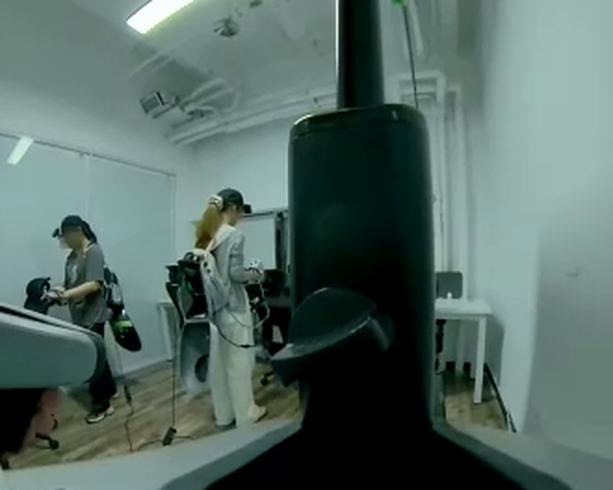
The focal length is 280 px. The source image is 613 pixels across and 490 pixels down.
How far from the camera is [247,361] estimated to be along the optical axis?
183.8 cm

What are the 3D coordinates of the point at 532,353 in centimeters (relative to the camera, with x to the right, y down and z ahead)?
(114.6, 54.5, 107.8)

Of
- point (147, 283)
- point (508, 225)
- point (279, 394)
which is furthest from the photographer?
point (147, 283)

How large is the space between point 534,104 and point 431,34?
2.191 metres

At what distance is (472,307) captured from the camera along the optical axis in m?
1.944

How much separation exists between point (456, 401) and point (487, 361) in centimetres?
73.6

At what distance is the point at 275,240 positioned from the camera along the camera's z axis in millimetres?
3561

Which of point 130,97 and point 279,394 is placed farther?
point 130,97

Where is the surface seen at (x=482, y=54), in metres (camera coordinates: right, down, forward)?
(1.542, -1.870, 2.096)

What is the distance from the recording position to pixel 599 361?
49.5 cm

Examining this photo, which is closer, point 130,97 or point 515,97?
point 515,97

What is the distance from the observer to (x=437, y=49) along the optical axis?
8.860 feet

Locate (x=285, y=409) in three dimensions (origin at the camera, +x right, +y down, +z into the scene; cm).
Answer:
(-20.9, 128.2, 201.2)

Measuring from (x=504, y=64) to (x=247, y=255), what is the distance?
10.991ft

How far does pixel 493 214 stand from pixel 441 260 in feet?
2.260

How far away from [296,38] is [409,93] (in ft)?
4.733

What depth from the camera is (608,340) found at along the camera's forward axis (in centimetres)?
46.7

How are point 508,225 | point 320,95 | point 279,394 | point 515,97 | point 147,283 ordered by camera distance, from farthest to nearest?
point 147,283 > point 320,95 > point 279,394 > point 508,225 > point 515,97

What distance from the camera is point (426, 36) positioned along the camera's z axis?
98.06 inches

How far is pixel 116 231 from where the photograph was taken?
10.309 feet

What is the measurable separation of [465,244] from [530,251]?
1334mm

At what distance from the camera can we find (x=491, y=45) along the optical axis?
5.669 ft

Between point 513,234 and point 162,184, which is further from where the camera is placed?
point 162,184
